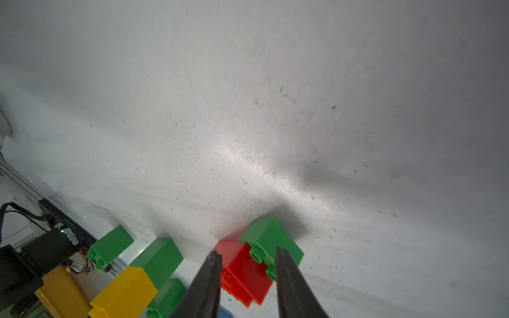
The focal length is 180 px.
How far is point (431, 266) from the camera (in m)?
0.100
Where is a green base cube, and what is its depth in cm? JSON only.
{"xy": [168, 297], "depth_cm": 23.0}
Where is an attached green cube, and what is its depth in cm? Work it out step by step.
Pixel: (264, 235)
Opposite edges: (255, 260), (287, 233)
Apparent size = sqrt((287 - 255)^2 + (260 - 233)^2) = 42 px
True size: about 2.7 cm
Distance from the camera = focal length * true size / apparent size = 180 * 2.7 / 42 = 11.6 cm
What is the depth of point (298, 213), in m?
0.124
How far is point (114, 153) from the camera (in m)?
0.190
